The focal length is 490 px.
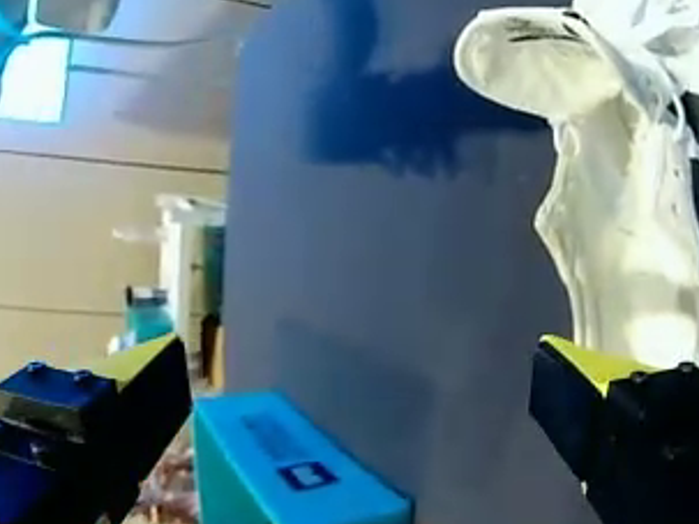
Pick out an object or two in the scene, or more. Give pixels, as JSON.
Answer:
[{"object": "shoe", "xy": [647, 160]}]

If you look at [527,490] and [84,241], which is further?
[84,241]

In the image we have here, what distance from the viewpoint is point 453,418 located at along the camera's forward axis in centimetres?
42.6

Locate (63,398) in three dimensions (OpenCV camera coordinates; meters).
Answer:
(-0.047, 0.025, 0.069)

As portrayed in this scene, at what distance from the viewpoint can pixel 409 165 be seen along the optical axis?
476 mm

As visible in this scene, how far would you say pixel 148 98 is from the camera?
1.989 m

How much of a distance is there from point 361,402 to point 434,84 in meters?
0.362

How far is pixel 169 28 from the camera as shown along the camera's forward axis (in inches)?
75.17

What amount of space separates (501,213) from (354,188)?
0.749 feet

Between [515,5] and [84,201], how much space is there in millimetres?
2160

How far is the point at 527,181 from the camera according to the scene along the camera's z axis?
350 millimetres

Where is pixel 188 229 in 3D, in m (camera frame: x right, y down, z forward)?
(-0.601, -0.104, 1.755)

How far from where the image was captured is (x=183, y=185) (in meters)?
2.211

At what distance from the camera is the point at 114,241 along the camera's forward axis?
7.051 ft

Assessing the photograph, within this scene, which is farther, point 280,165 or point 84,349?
point 84,349

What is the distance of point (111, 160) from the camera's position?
201.2 cm

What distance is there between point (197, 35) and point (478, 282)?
6.726ft

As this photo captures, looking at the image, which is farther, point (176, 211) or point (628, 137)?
point (176, 211)
